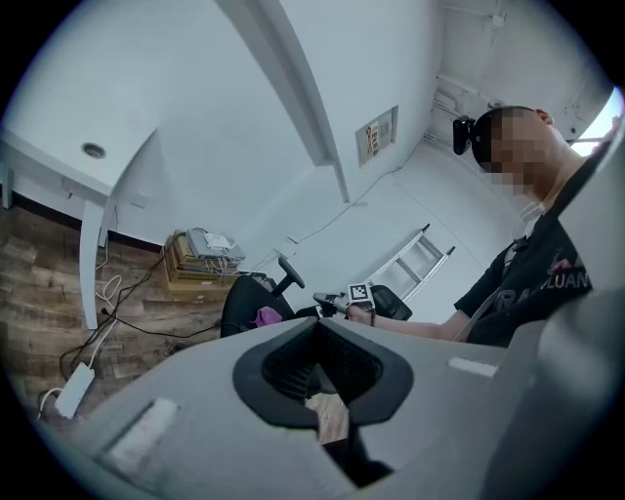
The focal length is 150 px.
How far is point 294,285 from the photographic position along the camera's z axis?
5.709 feet

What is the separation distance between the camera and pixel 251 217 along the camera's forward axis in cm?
113.7

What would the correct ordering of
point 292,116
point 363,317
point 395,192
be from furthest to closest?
point 395,192
point 292,116
point 363,317

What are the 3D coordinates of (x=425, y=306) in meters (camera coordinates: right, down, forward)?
(1.104, 0.598, 1.207)

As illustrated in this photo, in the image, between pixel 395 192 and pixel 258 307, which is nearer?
pixel 258 307

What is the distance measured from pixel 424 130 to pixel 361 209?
1.43m

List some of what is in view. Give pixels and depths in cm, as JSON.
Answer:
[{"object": "chair", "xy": [245, 304], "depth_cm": 55.3}]

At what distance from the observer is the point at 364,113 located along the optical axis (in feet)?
2.64

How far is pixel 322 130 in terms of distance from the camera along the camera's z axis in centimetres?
85.7

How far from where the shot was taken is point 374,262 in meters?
1.52

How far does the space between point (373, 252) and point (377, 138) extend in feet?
3.76

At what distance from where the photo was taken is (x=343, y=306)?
436mm

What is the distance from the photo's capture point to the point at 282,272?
1.84 metres

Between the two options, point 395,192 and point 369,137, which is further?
point 395,192

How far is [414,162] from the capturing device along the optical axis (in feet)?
5.25

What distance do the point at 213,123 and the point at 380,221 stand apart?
5.508 feet

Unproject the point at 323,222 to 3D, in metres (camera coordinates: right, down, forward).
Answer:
(0.114, -0.289, 1.747)

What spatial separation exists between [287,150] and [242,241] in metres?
0.83
